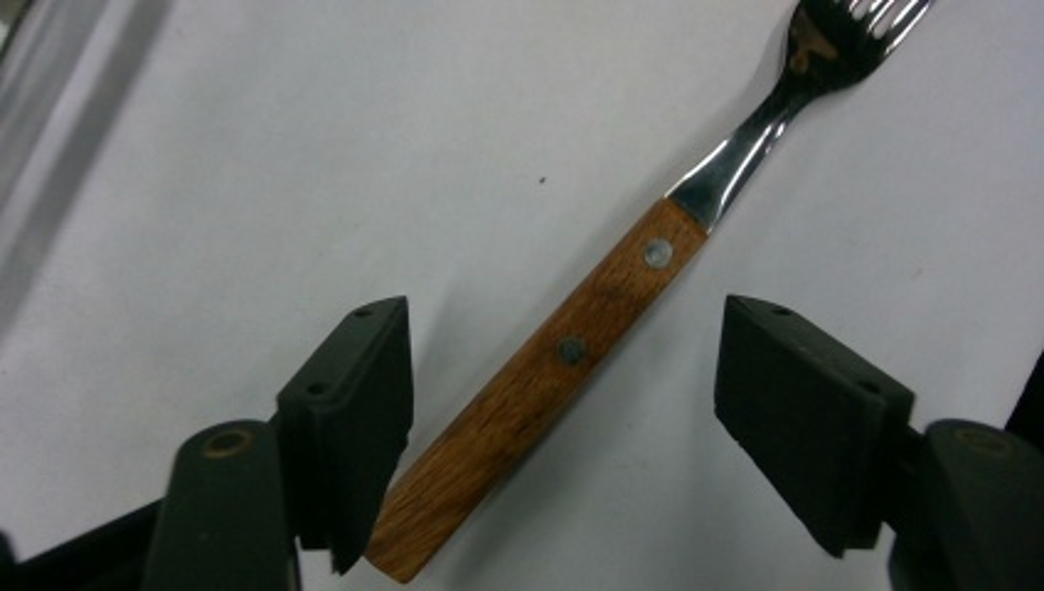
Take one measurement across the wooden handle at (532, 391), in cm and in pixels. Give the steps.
Real span ~ 1.5 cm
Edge pixels: (504, 366), (557, 413)
Span in the image = sqrt((557 - 504)**2 + (413 - 366)**2) = 71 px
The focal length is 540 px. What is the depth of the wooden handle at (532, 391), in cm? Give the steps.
Distance from the camera = focal length * real span / span in the image = 540 * 1.5 / 71 = 11.4 cm
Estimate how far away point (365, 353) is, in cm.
7.5
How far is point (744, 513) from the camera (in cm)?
12.1
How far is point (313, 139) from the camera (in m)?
0.119
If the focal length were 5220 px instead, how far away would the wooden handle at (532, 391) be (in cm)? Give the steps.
Distance from the camera = focal length * real span / span in the image = 5220 * 1.5 / 71 = 110.3 cm
